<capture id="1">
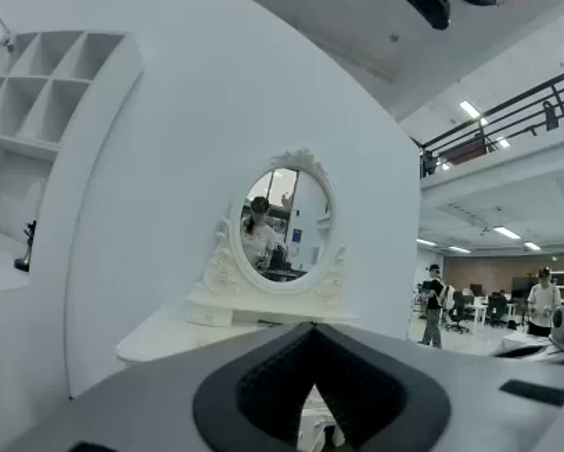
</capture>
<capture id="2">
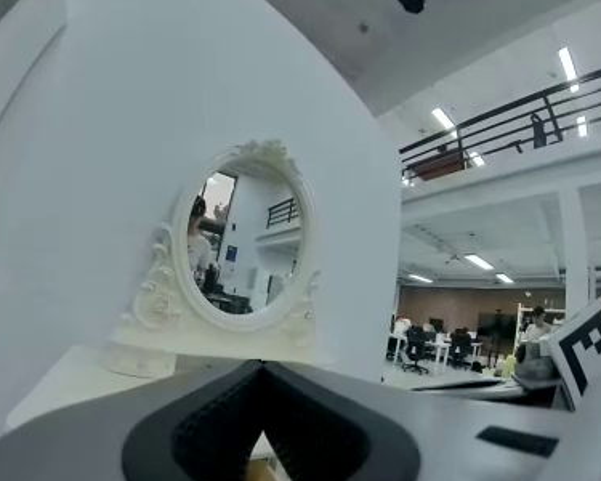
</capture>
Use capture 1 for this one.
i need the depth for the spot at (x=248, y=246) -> ~95.8 cm
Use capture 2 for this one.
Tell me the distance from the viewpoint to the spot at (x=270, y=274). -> ~89.9 cm
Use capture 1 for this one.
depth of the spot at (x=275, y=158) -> ~98.6 cm
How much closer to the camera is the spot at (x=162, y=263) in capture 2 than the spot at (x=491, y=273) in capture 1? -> 388.9 cm
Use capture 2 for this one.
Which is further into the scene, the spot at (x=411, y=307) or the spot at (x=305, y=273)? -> the spot at (x=411, y=307)
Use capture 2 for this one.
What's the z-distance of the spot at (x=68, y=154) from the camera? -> ~53.2 cm
